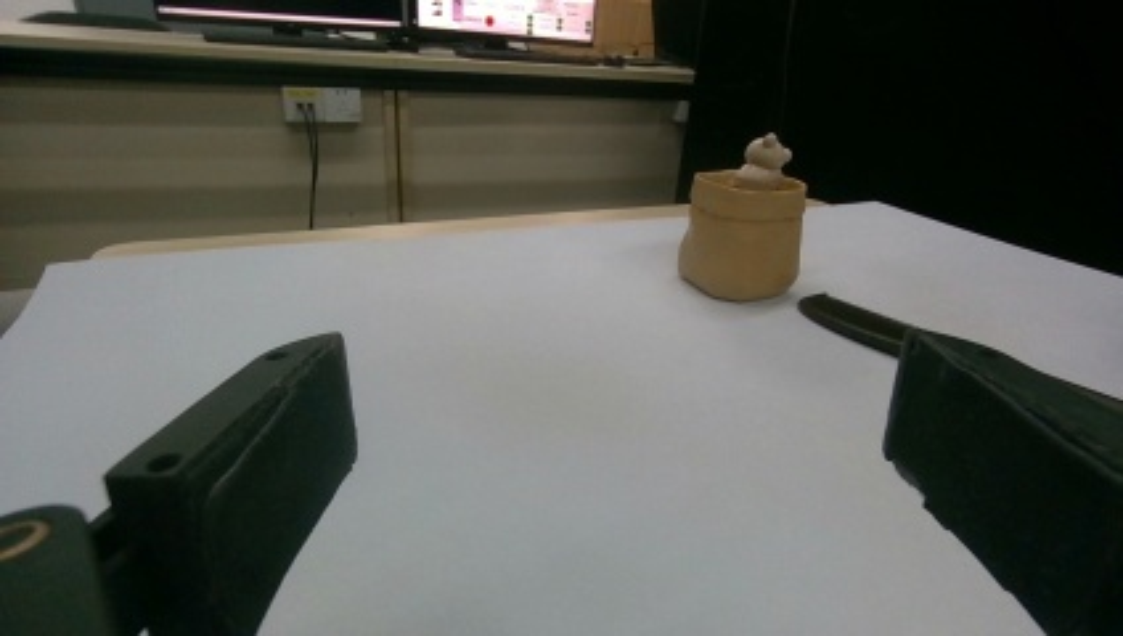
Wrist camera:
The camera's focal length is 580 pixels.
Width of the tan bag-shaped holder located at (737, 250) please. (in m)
about 0.073 meters
